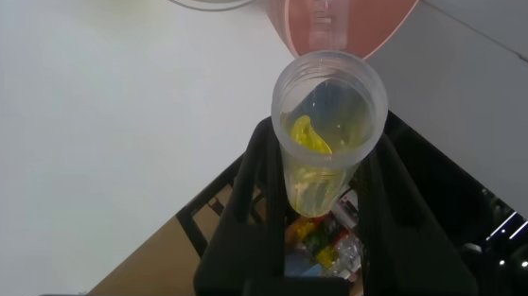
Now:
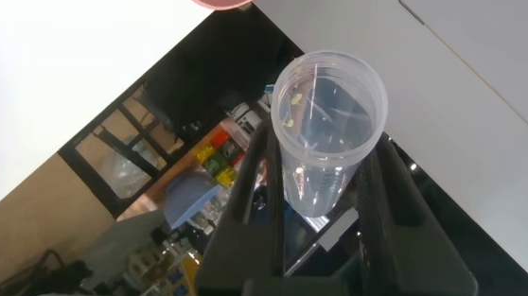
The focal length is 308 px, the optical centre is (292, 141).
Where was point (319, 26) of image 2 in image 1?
[424, 95]
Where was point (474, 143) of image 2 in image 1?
out of view
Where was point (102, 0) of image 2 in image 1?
[226, 77]
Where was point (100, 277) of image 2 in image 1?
out of view
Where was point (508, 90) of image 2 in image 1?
out of view
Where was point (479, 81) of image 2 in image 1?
out of view
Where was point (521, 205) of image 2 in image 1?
out of view
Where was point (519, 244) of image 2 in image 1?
out of view
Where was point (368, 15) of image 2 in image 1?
[482, 77]
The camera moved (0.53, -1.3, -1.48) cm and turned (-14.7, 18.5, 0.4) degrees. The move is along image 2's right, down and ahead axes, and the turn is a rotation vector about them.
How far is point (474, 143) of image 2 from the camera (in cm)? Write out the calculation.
In image 1: out of view, so can't triangulate
Depth: about 45.6 cm
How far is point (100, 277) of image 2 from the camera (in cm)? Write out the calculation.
In image 1: out of view, so can't triangulate
Depth: about 232.1 cm
